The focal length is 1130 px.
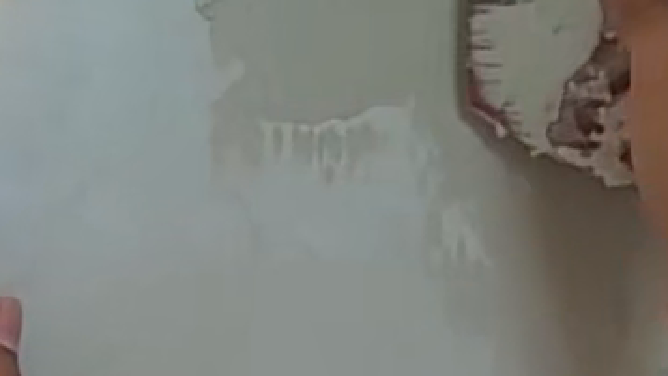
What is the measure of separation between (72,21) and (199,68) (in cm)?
4.0

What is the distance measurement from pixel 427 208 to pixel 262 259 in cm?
5.7

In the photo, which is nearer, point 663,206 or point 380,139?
point 663,206

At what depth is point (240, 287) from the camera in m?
0.341

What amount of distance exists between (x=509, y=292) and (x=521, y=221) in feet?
0.076

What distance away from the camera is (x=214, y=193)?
33.9 centimetres

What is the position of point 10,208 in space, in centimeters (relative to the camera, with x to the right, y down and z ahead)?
(-9.2, 0.6, 31.6)

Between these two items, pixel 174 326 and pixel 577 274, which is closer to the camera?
pixel 174 326

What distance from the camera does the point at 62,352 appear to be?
0.319 m

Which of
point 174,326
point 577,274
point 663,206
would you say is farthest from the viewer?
point 577,274

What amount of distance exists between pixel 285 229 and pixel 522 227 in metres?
0.080

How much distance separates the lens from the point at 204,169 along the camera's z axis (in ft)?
1.112

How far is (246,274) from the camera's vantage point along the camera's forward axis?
1.121 feet

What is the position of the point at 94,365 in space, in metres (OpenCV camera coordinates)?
(-0.069, 0.051, 0.323)

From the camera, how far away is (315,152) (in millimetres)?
352

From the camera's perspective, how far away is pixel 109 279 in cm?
32.5

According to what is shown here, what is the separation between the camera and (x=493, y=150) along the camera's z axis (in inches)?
14.52

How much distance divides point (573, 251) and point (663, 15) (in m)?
0.091

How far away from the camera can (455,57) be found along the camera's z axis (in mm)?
364

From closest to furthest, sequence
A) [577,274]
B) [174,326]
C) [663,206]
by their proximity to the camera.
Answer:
1. [663,206]
2. [174,326]
3. [577,274]

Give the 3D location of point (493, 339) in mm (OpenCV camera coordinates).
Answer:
(50, 48, 370)

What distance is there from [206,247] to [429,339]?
0.078 m

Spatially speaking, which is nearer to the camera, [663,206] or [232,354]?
[663,206]
